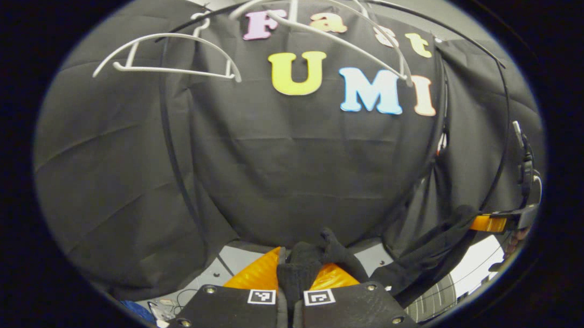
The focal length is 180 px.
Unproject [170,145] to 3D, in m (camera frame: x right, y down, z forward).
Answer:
(-0.299, -0.050, 0.347)

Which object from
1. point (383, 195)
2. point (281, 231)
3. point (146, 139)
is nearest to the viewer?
point (146, 139)

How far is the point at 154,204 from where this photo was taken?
0.643 meters

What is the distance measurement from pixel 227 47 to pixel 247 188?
1031mm

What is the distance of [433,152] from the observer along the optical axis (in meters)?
0.686

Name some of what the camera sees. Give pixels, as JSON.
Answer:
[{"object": "black knit garment", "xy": [315, 259]}, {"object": "black rail", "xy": [461, 32]}, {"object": "cloth", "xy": [428, 245]}]

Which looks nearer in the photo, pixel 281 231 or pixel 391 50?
pixel 391 50

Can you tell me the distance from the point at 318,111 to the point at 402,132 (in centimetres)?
46.6

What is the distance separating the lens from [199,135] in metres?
0.889

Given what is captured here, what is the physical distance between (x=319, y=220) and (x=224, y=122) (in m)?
0.859

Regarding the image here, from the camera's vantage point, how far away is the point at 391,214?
0.991 m

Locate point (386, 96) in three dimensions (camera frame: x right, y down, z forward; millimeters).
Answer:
(504, -400, 746)

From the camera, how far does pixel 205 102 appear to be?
2.727 feet

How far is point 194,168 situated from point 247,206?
429mm

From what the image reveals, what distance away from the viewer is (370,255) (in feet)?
3.359

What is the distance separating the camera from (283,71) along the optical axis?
2.680 feet

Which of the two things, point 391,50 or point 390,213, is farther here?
point 390,213

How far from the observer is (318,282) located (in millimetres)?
84
